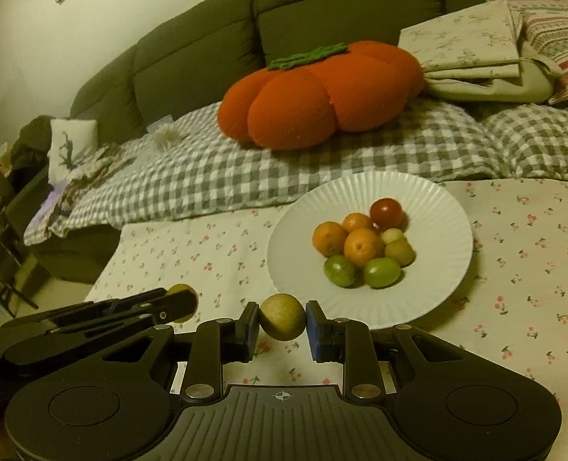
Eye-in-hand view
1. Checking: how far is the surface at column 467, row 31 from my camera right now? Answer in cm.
About 36.8 cm.
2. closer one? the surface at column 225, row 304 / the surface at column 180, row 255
The surface at column 225, row 304.
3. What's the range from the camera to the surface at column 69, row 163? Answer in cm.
About 103.9 cm.
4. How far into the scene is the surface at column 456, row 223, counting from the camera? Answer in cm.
About 24.6 cm.
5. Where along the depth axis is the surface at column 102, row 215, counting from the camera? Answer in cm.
About 58.7 cm.
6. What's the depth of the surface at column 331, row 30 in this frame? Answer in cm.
About 66.1 cm.
